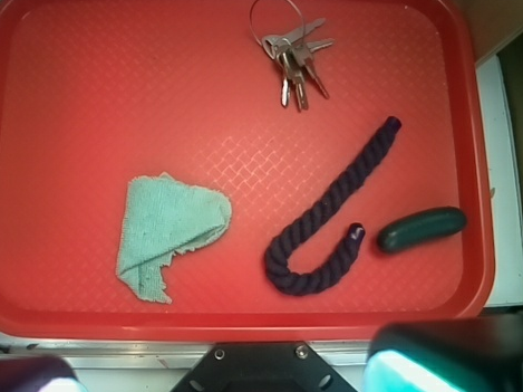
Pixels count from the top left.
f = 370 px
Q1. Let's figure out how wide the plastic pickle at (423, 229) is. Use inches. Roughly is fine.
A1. about 1 in

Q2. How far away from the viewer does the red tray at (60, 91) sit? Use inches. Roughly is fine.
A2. about 12 in

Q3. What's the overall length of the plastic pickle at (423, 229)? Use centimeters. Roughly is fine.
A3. about 8 cm

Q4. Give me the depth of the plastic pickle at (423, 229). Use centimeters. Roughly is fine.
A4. about 28 cm

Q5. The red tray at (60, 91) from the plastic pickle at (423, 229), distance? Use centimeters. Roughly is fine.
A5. about 32 cm

